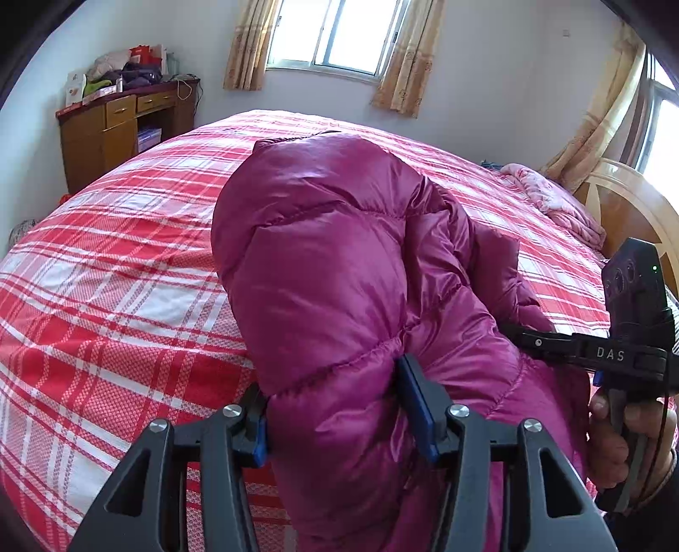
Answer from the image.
[request] From this vantage point, how far off is the surface at (248, 414)? [centimeters] No need to be exact. Answer in a sentence.
[reply] The distance from the camera to the surface at (248, 414) is 8 centimeters.
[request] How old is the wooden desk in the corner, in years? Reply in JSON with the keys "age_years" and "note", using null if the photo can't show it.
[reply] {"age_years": null, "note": "The photo can't show how old the desk is."}
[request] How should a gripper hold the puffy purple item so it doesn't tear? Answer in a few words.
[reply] Gently, with a wide, soft grip
[request] So how far away from us is the surface at (453, 344) in this picture? [centimeters] No need to be exact. Answer in a sentence.
[reply] The surface at (453, 344) lies at roughly 11 centimeters from the camera.
[request] In this picture, how far from the camera is the surface at (329, 403)? [centimeters] No need to be exact. Answer in a sentence.
[reply] The picture puts the surface at (329, 403) at a depth of 8 centimeters.
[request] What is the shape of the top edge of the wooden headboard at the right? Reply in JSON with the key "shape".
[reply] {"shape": "curved"}
[request] is the pink blanket at (559, 204) closer than 40 centimeters to the camera
[reply] No
